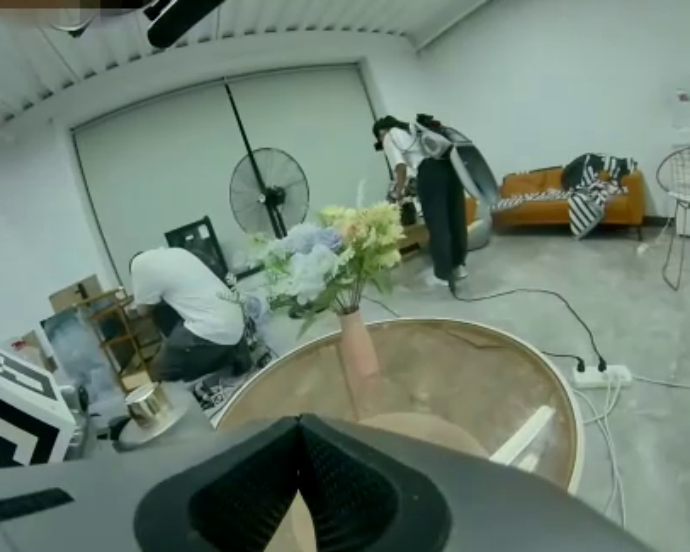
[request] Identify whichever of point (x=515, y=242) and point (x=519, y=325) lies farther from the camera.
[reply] Point (x=515, y=242), I'd say.
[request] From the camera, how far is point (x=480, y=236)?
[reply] Roughly 8.2 feet from the viewpoint.
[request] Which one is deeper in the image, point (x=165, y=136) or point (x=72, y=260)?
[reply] Point (x=165, y=136) lies farther out.
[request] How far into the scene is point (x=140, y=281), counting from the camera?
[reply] About 3.5 feet from the camera.
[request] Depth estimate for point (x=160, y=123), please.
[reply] Estimated at 6.4 feet.
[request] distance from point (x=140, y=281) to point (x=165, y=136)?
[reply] The distance is about 5.9 feet.
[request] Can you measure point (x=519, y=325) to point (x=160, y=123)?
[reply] Just about 10.7 feet.
